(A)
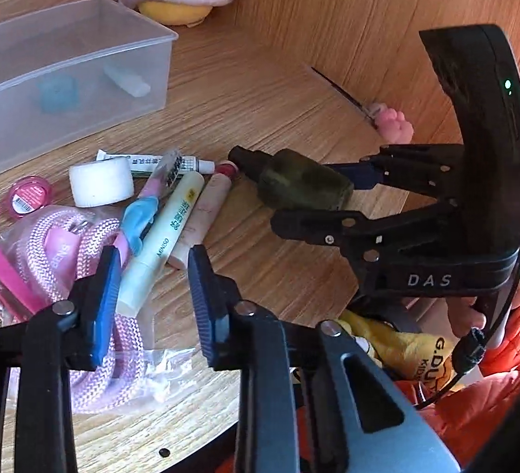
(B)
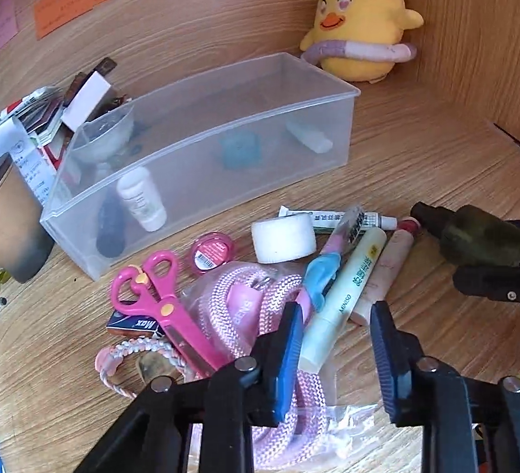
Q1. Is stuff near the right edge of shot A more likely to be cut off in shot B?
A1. Yes.

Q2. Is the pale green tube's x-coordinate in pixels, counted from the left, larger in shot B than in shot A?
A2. Yes.

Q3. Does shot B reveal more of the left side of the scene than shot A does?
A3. Yes.

